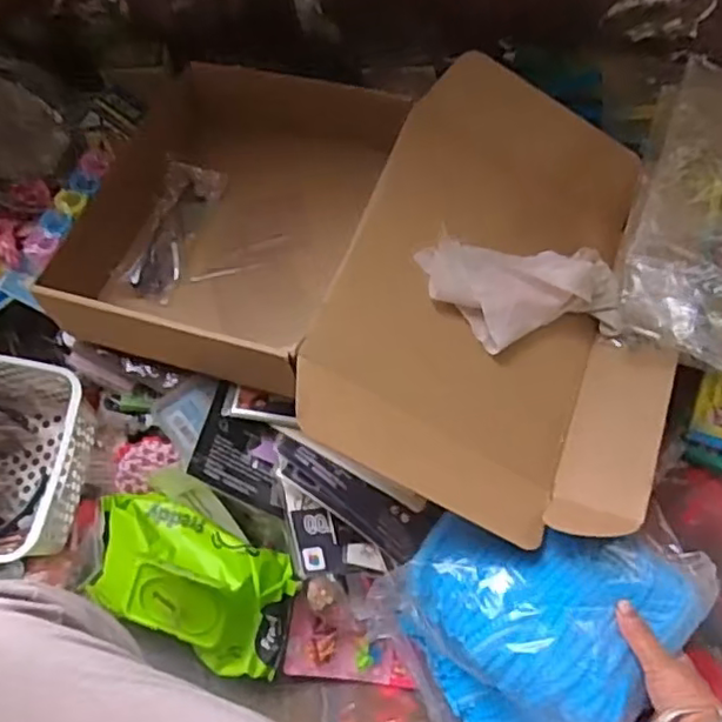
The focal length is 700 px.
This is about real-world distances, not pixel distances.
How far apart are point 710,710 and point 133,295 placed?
60.2 centimetres

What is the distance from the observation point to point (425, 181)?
0.658 m

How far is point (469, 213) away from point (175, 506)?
0.407 m

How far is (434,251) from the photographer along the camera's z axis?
0.625m

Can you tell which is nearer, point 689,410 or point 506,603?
point 506,603

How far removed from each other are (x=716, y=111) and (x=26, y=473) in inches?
32.25

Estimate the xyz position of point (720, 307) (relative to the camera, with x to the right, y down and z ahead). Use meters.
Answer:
(0.353, -0.053, 0.685)

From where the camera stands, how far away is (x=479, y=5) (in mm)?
881

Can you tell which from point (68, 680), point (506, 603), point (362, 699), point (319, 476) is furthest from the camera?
point (362, 699)

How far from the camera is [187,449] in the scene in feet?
2.042

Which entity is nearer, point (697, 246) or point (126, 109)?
point (697, 246)

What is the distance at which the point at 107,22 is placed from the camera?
34.16 inches

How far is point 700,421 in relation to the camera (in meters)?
0.775

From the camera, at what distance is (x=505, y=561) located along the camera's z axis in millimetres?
584

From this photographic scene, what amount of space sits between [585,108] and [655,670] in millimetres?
554

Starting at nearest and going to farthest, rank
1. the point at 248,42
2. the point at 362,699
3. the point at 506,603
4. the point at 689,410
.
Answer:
the point at 506,603, the point at 362,699, the point at 689,410, the point at 248,42

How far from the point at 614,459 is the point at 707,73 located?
0.409 metres

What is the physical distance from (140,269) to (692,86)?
1.929 feet

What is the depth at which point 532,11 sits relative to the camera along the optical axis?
889 millimetres

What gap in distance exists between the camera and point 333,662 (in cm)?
69.2

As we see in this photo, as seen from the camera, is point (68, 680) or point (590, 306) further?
point (590, 306)

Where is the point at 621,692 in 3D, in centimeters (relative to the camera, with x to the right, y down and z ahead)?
(20.2, 25.7, 54.0)

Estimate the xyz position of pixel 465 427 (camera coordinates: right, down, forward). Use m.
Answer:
(0.091, 0.058, 0.610)
